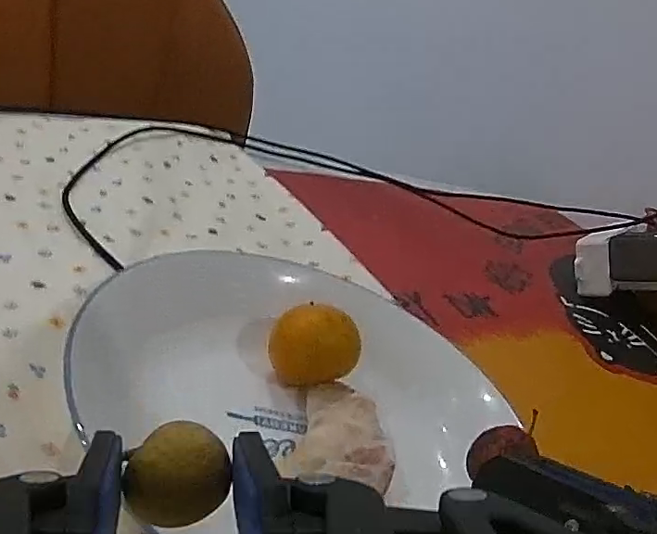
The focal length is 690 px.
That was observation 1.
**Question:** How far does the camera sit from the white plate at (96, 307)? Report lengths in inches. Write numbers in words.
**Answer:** ten inches

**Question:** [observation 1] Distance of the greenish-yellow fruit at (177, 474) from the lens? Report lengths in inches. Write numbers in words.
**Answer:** five inches

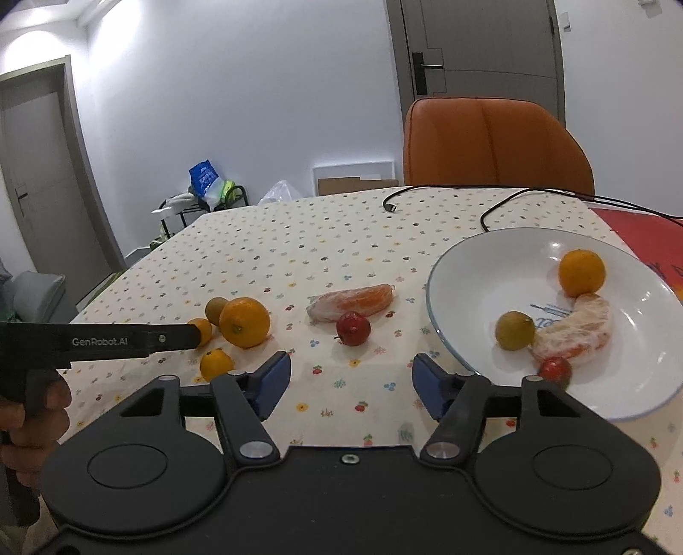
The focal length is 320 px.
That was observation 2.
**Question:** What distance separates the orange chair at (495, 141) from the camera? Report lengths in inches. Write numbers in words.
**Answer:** twenty-four inches

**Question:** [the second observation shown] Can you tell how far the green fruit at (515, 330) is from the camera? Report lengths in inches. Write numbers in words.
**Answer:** seven inches

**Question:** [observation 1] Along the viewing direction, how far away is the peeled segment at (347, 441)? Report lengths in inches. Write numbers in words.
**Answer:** eleven inches

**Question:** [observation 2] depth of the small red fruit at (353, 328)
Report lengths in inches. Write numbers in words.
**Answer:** nine inches

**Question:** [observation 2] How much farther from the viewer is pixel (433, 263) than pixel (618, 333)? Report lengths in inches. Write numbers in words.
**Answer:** five inches

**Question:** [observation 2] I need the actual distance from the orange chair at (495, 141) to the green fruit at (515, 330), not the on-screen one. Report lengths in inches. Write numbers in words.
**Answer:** twenty-three inches

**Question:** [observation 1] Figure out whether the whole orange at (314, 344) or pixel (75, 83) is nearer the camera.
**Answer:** the whole orange at (314, 344)

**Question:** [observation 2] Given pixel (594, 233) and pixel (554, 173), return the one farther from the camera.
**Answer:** pixel (554, 173)

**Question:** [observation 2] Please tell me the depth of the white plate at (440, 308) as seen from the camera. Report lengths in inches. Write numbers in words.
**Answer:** eight inches

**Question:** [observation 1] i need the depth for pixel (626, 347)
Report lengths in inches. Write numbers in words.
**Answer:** twenty-three inches

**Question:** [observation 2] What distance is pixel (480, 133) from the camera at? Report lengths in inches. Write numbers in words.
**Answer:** twenty-three inches

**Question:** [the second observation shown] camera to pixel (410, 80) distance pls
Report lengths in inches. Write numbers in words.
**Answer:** fifty-four inches

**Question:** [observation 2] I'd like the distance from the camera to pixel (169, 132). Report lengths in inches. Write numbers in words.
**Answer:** sixty-nine inches

